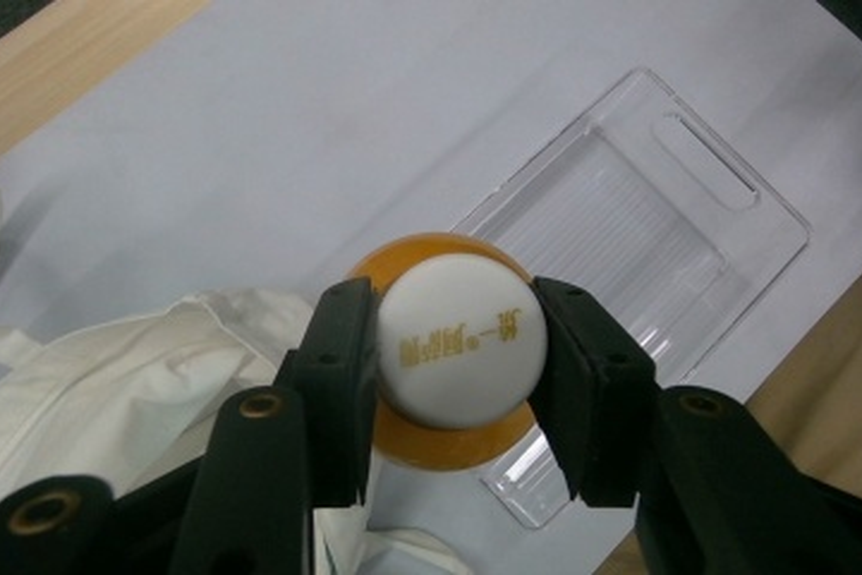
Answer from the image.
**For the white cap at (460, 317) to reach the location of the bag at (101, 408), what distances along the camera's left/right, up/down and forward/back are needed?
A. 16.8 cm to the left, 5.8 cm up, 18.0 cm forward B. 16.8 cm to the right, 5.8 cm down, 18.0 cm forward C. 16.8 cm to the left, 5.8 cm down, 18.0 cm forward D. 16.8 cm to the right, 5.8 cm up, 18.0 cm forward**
C

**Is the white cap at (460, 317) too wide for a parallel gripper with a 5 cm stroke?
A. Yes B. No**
B

